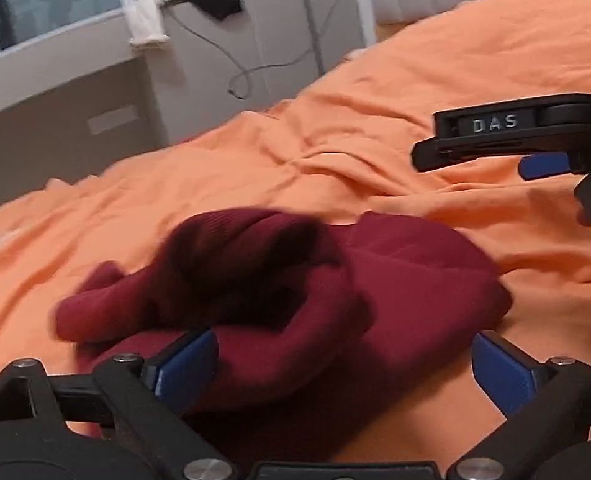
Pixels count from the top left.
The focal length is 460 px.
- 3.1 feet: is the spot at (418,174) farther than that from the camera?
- no
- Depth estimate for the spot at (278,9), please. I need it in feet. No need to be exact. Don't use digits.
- six feet
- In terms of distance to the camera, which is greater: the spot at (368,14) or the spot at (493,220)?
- the spot at (368,14)
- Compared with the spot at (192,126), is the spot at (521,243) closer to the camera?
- yes
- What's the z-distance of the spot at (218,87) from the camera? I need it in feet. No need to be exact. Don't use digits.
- six feet
